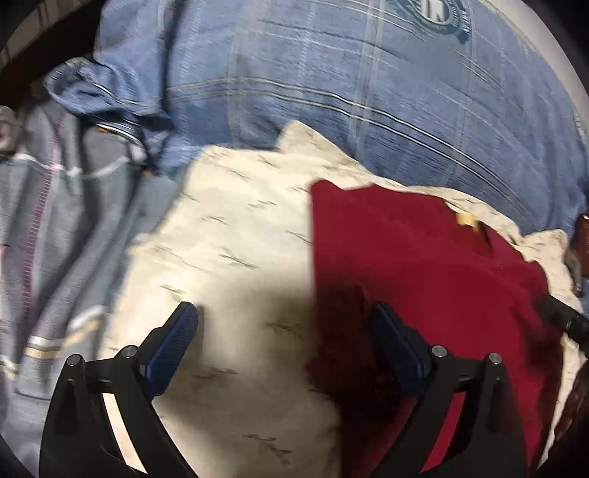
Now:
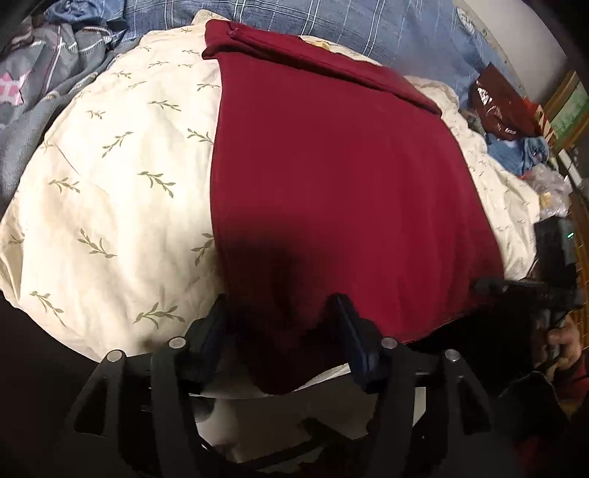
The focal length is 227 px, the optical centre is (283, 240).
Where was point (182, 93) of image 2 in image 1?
out of view
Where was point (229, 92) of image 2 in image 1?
out of view
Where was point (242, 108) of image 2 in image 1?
out of view
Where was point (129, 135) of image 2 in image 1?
out of view
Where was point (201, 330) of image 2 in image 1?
on the gripper
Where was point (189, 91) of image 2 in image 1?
out of view
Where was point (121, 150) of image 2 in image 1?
out of view
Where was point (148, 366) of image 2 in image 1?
on the gripper
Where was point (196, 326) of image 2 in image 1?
on the gripper
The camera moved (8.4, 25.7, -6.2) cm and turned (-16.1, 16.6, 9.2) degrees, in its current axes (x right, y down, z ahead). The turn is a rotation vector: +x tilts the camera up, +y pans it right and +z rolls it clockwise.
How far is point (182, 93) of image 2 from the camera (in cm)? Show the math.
Same point in image 1: out of view, so can't triangulate
Estimated depth ≈ 14.6 cm
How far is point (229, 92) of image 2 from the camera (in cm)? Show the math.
Same point in image 1: out of view, so can't triangulate
Estimated depth ≈ 15.5 cm
